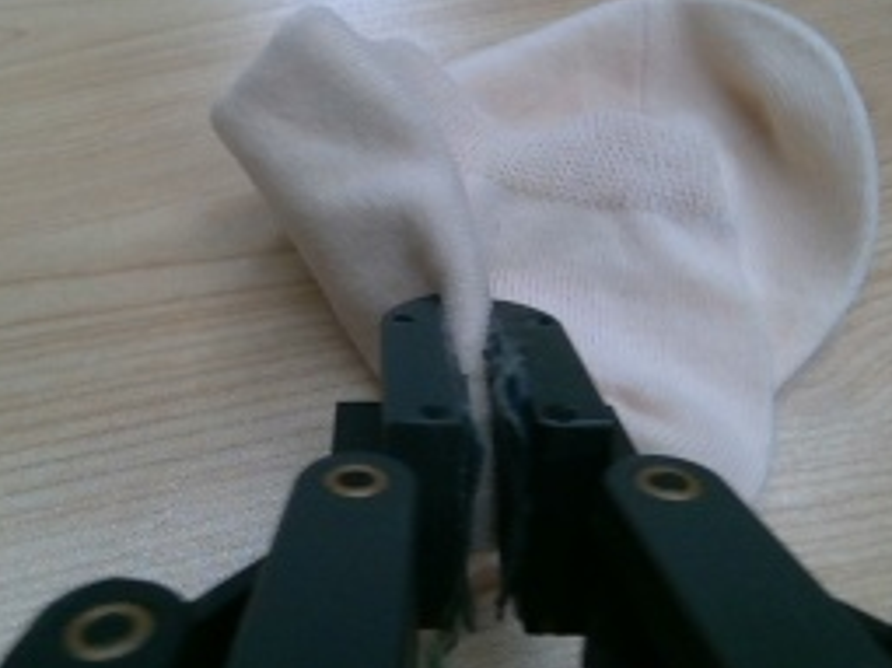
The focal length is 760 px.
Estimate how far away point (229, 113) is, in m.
0.111
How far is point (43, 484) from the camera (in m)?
0.106
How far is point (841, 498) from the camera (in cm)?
11.3
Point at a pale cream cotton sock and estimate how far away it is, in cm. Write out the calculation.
Pixel: (617, 176)
Edge pixels: (248, 68), (854, 286)
Apparent size = sqrt((854 - 248)**2 + (286 - 68)**2) = 644 px
Actual size ~ 9.9 cm
Depth = focal length * actual size / apparent size = 760 * 9.9 / 644 = 11.7 cm
